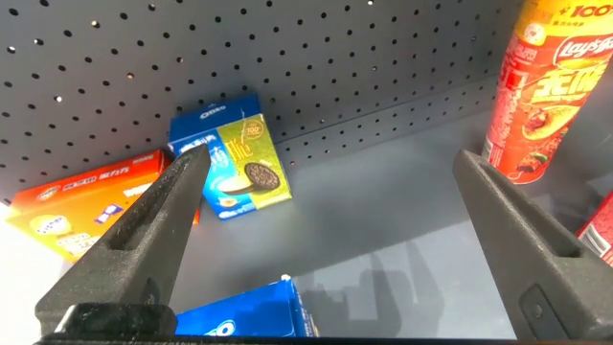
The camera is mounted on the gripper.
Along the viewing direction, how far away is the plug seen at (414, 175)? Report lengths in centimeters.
No plug visible.
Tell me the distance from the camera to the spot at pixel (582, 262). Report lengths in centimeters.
Roughly 7.6 centimeters.
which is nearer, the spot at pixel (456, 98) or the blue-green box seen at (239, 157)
The blue-green box seen at (239, 157).
